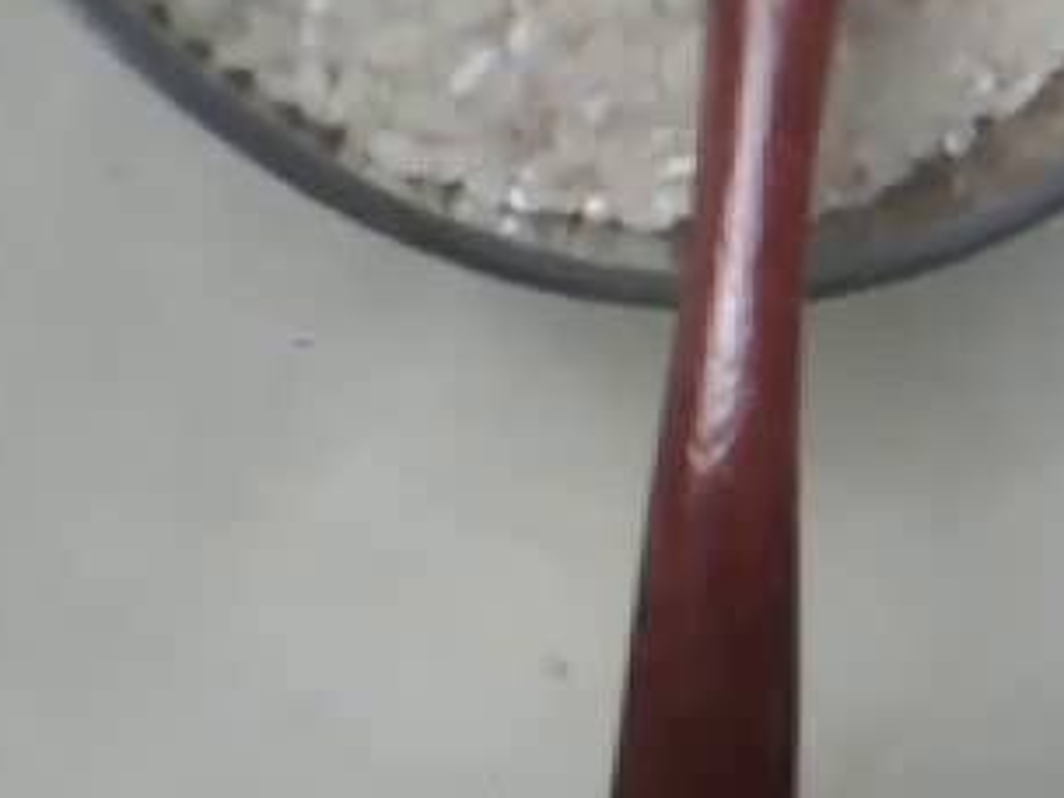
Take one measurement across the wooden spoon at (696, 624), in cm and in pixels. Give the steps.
Real span ≈ 1.0 cm
Endpoints: (635, 620), (796, 631)
Span in the image = √((796 - 635)² + (631 - 620)²) = 161 px
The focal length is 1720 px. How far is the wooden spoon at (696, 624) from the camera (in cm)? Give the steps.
Distance from the camera = focal length × real span / span in the image = 1720 × 1.0 / 161 = 10.7 cm
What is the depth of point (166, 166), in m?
0.176
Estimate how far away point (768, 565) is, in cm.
11.0
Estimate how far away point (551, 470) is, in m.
0.212
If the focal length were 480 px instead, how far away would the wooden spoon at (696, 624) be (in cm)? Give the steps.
Distance from the camera = focal length × real span / span in the image = 480 × 1.0 / 161 = 3.0 cm
